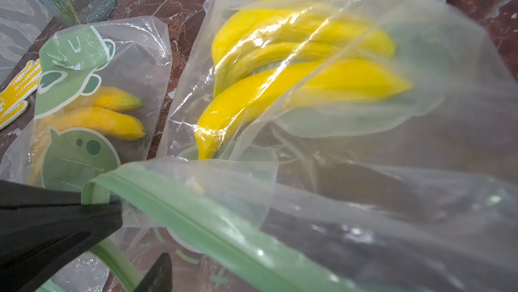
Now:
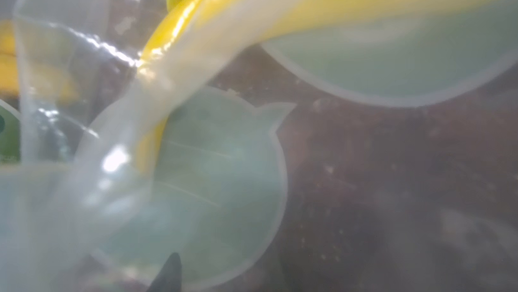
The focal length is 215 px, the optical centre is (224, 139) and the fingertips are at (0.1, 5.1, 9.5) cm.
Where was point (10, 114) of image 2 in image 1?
[105, 143]
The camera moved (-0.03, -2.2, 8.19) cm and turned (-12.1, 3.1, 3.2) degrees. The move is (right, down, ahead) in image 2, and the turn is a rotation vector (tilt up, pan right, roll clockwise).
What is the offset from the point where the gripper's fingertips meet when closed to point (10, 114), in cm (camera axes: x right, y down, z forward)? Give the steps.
Match in image 1: (105, 143)
Lens distortion: small
Without the rotation = (105, 143) rotated by (12.1, -3.1, -3.2) degrees = (86, 104)
Parallax in x = 86 - 10 = 76 px
Pixels from centre = 86 - 224 = -138 px
Depth = (focal length * move right - pixels from centre * move ahead) / parallax = (215 * (-0.03) - (-138) * 8.19) / 76 = (-6.45 - (-1130.22)) / 76 = 1123.77 / 76 = 14.8 cm
Right of the camera = (x - centre x) * depth / focal length = (10 - 224) * 14.8 / 215 = -14.7 cm
Down from the camera = (y - centre y) * depth / focal length = (114 - 139) * 14.8 / 215 = -1.7 cm
Offset = (right, down, depth) - fingertips = (-14.7, -1.7, 14.8) - (0.1, 5.1, 9.5) = (-14.8, -6.8, 5.3) cm
If I closed now, would that point be between the fingertips? no
